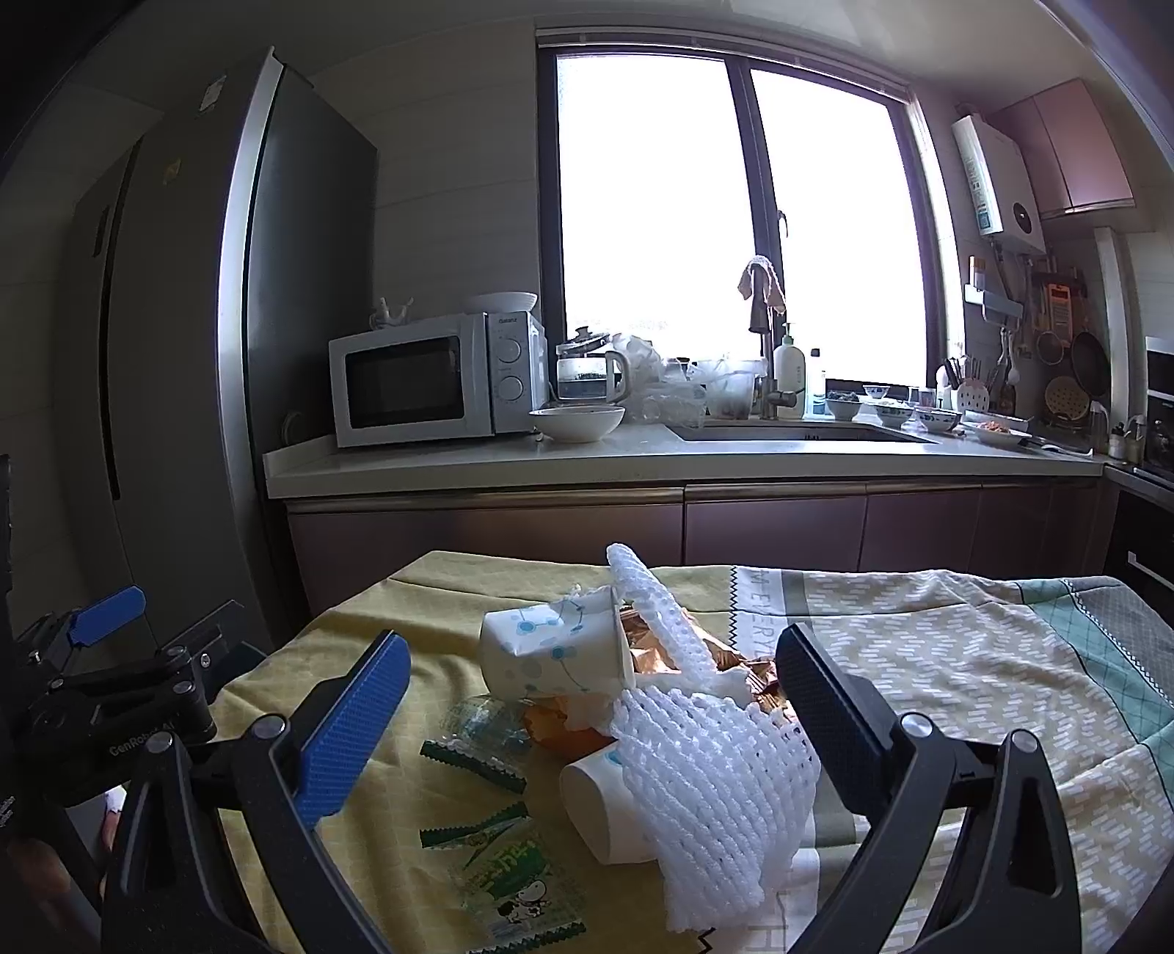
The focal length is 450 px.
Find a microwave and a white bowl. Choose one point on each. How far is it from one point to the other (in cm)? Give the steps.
Microwave: at (454, 376), depth ~ 83.0 cm
White bowl: at (580, 422), depth ~ 80.8 cm
Gap in the image plane ~ 27.0 cm
Depth gap = 83.0 - 80.8 = 2.2 cm
Total distance = sqrt(gap in the image plane**2 + depth gap**2) = sqrt(27.0**2 + 2.2**2) = 27.1 cm
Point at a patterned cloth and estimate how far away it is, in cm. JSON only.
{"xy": [919, 643], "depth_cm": 29.4}
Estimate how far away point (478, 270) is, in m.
1.11
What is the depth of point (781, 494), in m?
0.69
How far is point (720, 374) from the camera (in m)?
1.12
